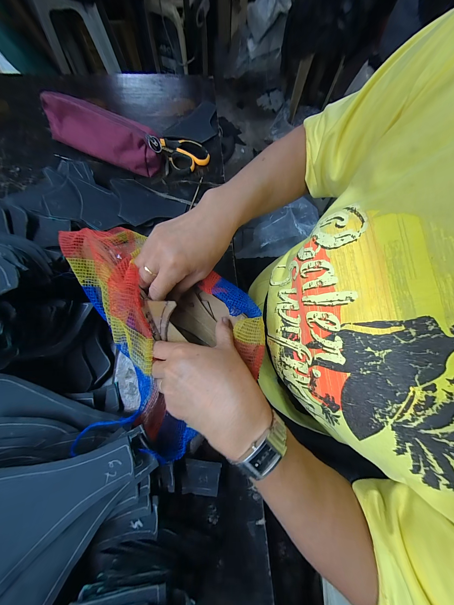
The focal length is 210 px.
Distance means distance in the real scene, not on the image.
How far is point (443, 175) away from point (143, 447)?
1.083 ft

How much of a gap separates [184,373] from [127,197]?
13.87 inches

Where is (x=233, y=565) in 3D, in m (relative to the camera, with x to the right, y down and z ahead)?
(0.007, 0.314, 0.248)

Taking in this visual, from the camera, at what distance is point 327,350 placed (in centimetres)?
19.7

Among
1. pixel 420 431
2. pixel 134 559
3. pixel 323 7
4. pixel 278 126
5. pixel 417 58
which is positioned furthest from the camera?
pixel 278 126

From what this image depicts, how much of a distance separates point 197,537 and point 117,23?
2.553m

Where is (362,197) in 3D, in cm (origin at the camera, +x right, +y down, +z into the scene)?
(12.6, -9.8, 19.4)

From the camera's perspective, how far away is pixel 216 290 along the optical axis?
26.4cm

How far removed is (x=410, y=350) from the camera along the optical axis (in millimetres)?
148

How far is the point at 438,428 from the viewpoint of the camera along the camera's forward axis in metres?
0.132

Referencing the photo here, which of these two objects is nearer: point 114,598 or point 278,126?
point 114,598

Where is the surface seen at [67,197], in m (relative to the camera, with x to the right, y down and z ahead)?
(-0.256, -0.169, 0.335)

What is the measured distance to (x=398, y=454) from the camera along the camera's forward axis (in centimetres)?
15.3

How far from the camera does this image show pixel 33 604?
0.553 ft

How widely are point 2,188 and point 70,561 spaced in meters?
0.568

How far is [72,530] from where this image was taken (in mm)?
187

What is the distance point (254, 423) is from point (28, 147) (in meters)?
0.639

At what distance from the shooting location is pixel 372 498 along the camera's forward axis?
192 millimetres

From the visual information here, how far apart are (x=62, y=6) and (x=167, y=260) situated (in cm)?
183.8

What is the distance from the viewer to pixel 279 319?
0.280 m

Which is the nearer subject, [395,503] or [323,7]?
[395,503]

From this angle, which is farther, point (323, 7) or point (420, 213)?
point (323, 7)

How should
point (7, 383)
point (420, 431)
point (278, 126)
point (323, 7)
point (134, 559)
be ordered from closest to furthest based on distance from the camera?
point (420, 431) → point (134, 559) → point (7, 383) → point (323, 7) → point (278, 126)
